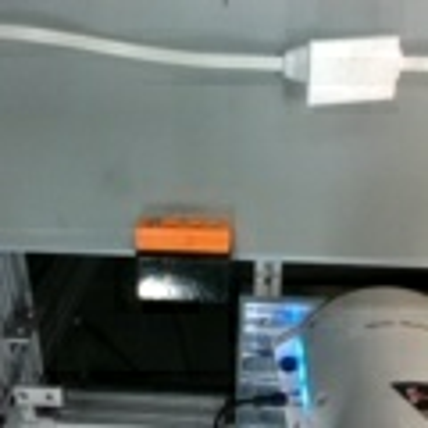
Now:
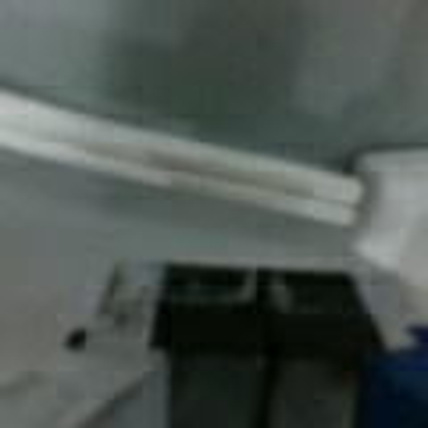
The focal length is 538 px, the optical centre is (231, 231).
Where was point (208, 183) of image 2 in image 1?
[243, 65]
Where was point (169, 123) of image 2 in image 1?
[232, 54]
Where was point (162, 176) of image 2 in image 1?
[232, 66]
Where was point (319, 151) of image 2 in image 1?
[274, 53]
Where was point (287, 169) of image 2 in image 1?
[262, 57]
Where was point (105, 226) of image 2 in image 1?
[221, 89]
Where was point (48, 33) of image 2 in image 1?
[200, 38]
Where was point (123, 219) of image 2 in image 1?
[225, 86]
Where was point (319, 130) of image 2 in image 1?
[273, 47]
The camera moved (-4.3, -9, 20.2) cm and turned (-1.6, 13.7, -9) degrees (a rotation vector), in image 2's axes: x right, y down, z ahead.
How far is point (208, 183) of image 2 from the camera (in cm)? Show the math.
Same point in image 1: (243, 65)
Lens distortion: small
Corrected for the turn = (243, 65) rotated by (1.6, -13.7, 9) degrees = (141, 39)
Parallax in y = 39 - 183 = -144 px
Pixels from centre = 39 - 231 = -192 px
Depth = (focal length * move down - pixels from centre * move ahead) / parallax = (538 * (-9) - (-192) * 20.2) / (-144) = (-4842 - (-3878.4)) / (-144) = -963.6 / (-144) = 6.7 cm
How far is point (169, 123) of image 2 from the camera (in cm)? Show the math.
Same point in image 1: (232, 54)
Lens distortion: small
Corrected for the turn = (232, 54) rotated by (1.6, -13.7, 9) degrees = (131, 25)
Parallax in y = 25 - 123 = -98 px
Pixels from centre = 25 - 231 = -206 px
Depth = (focal length * move down - pixels from centre * move ahead) / parallax = (538 * (-9) - (-206) * 20.2) / (-98) = (-4842 - (-4161.2)) / (-98) = -680.8 / (-98) = 6.9 cm
